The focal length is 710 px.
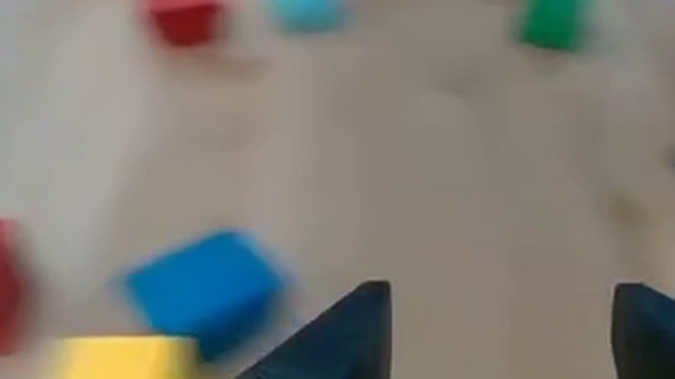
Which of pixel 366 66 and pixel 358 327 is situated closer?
pixel 358 327

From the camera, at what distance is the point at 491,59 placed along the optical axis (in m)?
0.339

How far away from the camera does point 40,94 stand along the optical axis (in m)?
0.316

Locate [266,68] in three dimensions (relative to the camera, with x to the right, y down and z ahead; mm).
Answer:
(-31, -55, 333)

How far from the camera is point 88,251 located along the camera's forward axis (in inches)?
9.99

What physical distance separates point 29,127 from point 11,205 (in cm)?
4.5

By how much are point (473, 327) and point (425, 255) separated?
0.034 metres

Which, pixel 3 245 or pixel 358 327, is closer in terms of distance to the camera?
pixel 358 327

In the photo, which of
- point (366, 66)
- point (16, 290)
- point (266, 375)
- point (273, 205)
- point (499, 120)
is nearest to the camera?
point (266, 375)

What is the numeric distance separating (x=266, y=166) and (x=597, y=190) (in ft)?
0.434

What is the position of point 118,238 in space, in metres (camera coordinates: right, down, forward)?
(-0.075, 0.017, 0.258)

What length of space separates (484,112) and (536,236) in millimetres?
75

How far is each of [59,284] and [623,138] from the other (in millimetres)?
228

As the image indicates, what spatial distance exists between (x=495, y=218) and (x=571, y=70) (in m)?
0.113

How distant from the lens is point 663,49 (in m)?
0.348

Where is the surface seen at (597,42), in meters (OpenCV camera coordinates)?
(0.135, -0.076, 0.352)

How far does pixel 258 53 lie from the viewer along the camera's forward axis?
34.1 cm

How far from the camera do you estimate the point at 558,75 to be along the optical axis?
0.331 m

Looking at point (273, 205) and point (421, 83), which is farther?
point (421, 83)

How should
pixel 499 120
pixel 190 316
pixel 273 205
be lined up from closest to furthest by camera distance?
pixel 190 316 → pixel 273 205 → pixel 499 120

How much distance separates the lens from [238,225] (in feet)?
0.860

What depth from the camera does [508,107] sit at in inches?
12.28

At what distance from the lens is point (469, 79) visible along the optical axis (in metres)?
0.327
